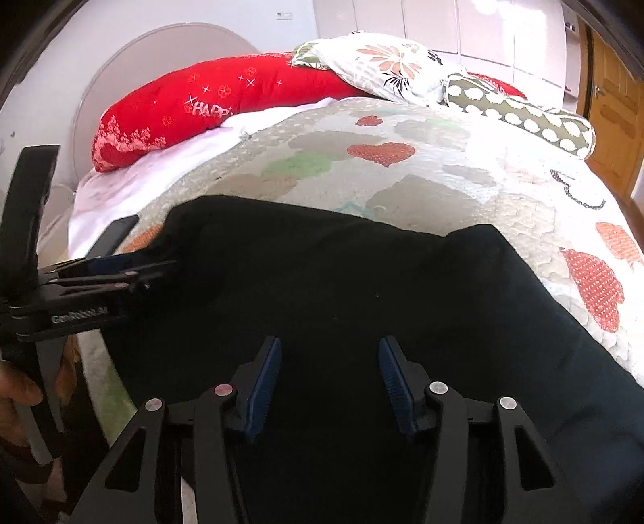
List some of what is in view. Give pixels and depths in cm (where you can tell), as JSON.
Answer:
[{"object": "red pillow", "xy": [201, 105], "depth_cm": 55.2}, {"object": "spotted bolster", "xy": [519, 117]}, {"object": "floral pillow", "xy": [383, 64]}]

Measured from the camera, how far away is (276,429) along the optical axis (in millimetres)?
91

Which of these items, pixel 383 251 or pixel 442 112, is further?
pixel 442 112

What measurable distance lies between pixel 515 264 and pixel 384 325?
0.306 feet

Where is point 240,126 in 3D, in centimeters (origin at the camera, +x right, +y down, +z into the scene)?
(-22.1, -36.8, 57.7)

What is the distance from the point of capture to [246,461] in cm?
7.9

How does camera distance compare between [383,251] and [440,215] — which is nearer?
[383,251]

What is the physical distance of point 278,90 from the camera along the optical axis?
1.908ft

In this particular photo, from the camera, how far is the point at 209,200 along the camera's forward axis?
20.4 cm

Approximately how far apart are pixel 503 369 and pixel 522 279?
0.192 ft

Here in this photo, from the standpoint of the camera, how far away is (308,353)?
11.7 cm

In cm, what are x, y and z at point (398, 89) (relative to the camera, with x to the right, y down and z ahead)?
(18.5, -43.6, 49.2)

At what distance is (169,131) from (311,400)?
2.692 ft

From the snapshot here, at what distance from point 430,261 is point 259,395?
122mm

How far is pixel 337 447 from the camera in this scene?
83 millimetres

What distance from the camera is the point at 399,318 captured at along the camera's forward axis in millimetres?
123

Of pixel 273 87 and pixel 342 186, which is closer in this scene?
pixel 342 186

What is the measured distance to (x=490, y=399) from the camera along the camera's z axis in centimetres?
8.0
